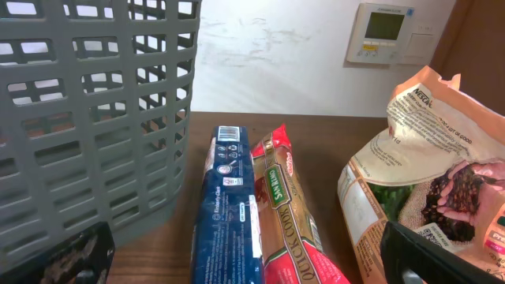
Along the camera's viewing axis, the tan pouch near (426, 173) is 0.249m out.
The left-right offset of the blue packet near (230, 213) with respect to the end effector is 0.019m left.
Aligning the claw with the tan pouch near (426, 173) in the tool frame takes 0.172m right and 0.062m down.
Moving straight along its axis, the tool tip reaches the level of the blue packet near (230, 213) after 0.122m.
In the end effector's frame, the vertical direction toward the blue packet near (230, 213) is down.
